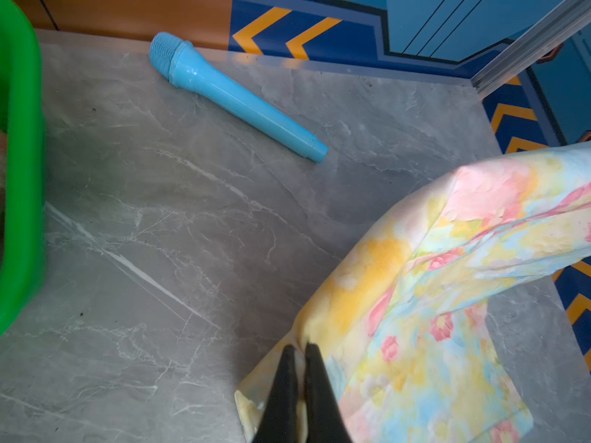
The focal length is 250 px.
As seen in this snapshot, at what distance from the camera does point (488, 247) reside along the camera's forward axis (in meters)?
0.21

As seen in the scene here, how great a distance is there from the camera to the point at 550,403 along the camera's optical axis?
38.9 cm

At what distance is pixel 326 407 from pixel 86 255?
0.28m

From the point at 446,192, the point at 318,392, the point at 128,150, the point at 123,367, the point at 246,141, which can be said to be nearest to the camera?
the point at 318,392

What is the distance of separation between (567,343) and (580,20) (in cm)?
54.2

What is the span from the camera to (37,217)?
16.5 centimetres

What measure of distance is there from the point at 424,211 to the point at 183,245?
0.24m

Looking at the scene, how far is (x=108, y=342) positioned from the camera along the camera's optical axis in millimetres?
234

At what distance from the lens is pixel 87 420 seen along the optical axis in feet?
0.71

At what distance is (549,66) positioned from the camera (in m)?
0.48

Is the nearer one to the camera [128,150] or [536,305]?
[128,150]

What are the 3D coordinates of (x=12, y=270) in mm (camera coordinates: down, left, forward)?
(27, 168, 152)

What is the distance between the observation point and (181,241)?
274 millimetres

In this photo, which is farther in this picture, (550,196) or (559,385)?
(559,385)

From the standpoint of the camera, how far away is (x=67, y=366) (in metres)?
0.22

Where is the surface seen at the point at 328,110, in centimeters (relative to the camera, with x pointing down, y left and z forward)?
(-16.4, -5.2, 38.7)

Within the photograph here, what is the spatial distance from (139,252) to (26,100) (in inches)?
5.47

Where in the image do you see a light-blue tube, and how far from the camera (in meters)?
(235,96), 0.301 meters
